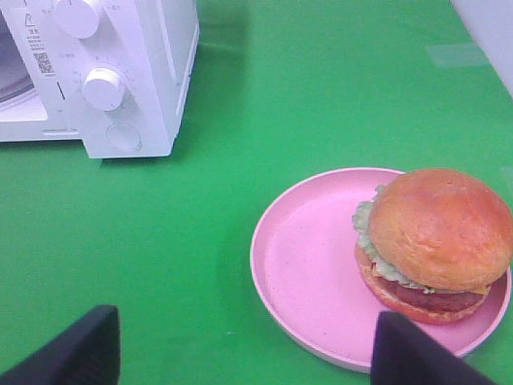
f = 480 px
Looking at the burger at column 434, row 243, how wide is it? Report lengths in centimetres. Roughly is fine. 12
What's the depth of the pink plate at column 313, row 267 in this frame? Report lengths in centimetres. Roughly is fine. 43
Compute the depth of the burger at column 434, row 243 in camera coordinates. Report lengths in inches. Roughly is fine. 13
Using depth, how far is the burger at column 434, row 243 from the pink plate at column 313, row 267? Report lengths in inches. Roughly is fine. 5
